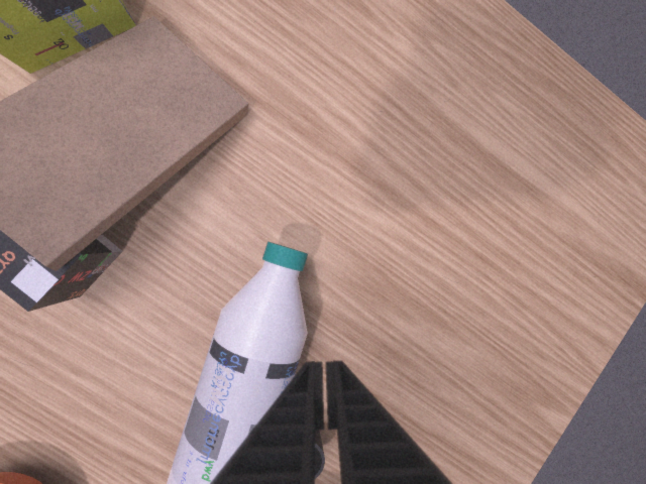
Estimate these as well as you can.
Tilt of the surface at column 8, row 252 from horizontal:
0 degrees
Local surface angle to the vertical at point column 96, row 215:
70 degrees
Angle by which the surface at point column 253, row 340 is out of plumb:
83 degrees
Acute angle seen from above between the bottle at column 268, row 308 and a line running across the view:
73 degrees
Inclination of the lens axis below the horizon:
84 degrees
